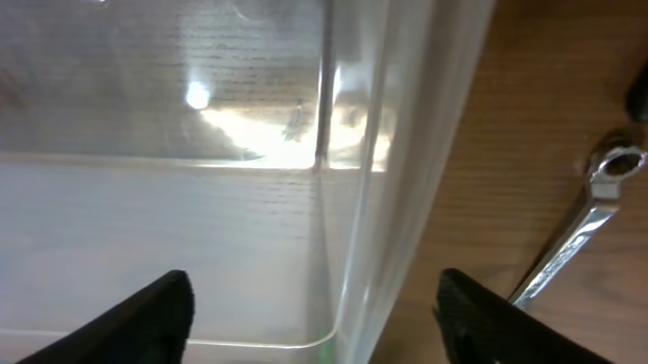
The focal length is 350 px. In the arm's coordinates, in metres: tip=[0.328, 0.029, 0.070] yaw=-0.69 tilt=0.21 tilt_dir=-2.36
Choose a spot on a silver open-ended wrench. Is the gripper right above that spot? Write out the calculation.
Silver open-ended wrench: at (572, 242)
Going straight down, the gripper lands at: (313, 139)
Error right in the image ≈ 0.137 m
Error up in the image ≈ -0.051 m
Image right, in the arm's axes = (cos(yaw), sin(yaw)) = (cos(-0.69), sin(-0.69)) = (0.771, -0.637)
Image up, in the arm's axes = (-sin(yaw), cos(yaw)) = (0.637, 0.771)
Move = error right × image right + error up × image up = 0.137 × (0.771, -0.637) + (-0.051) × (0.637, 0.771) = (0.073, -0.127) m
Goal = tip + move = (0.328, 0.029) + (0.073, -0.127) = (0.401, -0.098) m
Distance to move = √(0.073² + (-0.127)²) = 0.146 m
Lined up (within 0.02 m)? 0.146 ≥ 0.02, so no
